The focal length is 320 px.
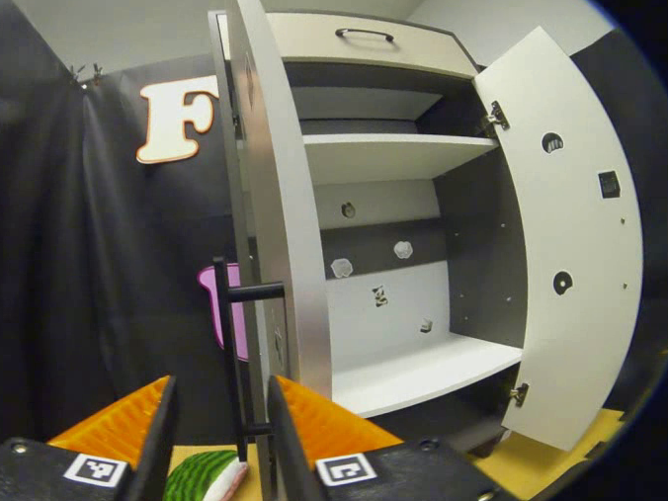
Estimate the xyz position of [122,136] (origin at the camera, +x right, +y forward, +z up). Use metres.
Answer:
(-0.571, 0.687, 0.376)

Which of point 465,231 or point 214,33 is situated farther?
point 465,231

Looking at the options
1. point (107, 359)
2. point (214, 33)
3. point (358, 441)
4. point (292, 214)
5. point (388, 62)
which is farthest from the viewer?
point (107, 359)

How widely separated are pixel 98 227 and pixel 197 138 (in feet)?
1.284

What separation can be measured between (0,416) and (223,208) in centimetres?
75.3

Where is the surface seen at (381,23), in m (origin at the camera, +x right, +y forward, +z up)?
(0.152, 0.479, 0.499)

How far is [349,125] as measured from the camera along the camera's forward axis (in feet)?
2.353

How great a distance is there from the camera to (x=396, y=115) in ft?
2.362

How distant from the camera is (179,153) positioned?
28.63 inches

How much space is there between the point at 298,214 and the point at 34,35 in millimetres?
879

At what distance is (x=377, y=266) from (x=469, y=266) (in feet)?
0.755

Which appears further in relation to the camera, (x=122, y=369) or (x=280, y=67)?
(x=122, y=369)

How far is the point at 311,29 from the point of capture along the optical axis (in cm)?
42.5

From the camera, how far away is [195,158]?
744 mm

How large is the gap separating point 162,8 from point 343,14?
1.193 m

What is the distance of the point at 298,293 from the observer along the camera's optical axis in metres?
0.127

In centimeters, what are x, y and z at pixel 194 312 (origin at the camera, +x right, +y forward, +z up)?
(-34.9, 73.6, -18.7)

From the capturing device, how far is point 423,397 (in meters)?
0.458

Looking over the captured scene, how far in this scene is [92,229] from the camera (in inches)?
25.57

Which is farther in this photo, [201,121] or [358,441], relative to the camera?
[201,121]

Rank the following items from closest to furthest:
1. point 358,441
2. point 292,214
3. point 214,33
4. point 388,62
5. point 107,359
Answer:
point 358,441, point 292,214, point 214,33, point 388,62, point 107,359

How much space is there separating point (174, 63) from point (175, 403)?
3.481 feet

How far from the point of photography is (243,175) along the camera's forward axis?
359 millimetres
